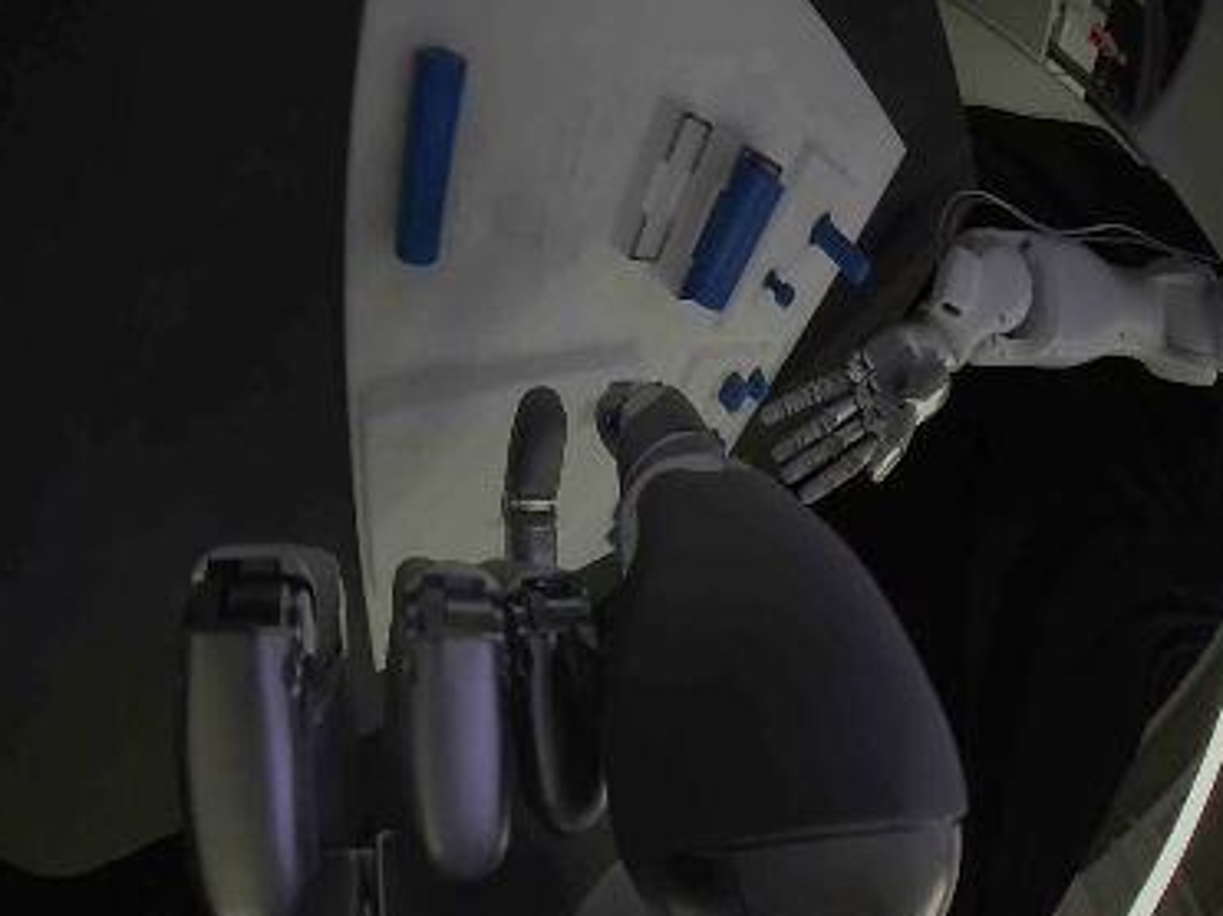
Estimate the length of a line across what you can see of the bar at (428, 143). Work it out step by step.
Real size ≈ 5.2 cm
Edges: (411, 265), (442, 46)
Size in pixels = √((442 - 411)² + (265 - 46)²) = 221 px
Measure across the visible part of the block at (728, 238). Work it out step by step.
Real size ≈ 6.4 cm
Edges: (696, 302), (767, 161)
Size in pixels = √((767 - 696)² + (302 - 161)²) = 158 px
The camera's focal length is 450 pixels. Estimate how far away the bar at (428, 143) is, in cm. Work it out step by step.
Distance from the camera = focal length · real size / size in pixels = 450 · 5.2 / 221 = 10.6 cm
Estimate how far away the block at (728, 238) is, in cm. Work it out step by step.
Distance from the camera = focal length · real size / size in pixels = 450 · 6.4 / 158 = 18.2 cm
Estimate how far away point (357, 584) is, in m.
0.24
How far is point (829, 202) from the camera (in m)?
0.25
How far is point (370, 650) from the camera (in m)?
0.30
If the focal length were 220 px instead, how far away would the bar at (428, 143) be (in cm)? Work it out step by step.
Distance from the camera = focal length · real size / size in pixels = 220 · 5.2 / 221 = 5.2 cm
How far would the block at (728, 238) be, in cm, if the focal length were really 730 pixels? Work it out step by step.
Distance from the camera = focal length · real size / size in pixels = 730 · 6.4 / 158 = 29.6 cm
